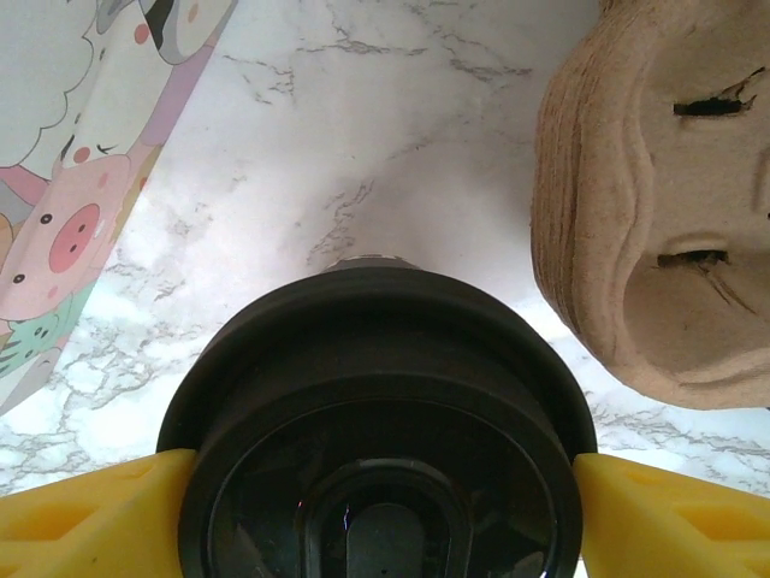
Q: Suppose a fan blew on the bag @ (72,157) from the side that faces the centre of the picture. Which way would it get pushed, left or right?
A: left
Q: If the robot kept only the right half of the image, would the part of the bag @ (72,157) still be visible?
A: no
